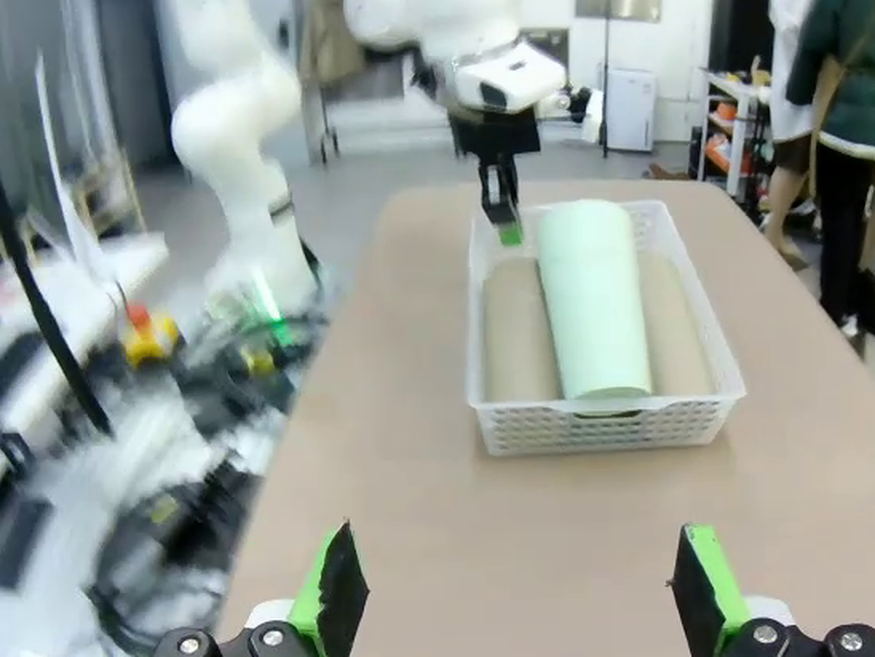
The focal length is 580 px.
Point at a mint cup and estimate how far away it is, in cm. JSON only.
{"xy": [589, 296], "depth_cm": 42.4}
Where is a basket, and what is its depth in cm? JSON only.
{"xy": [596, 424], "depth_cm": 43.9}
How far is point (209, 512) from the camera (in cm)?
58.5
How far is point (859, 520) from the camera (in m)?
0.392
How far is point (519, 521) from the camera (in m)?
0.422
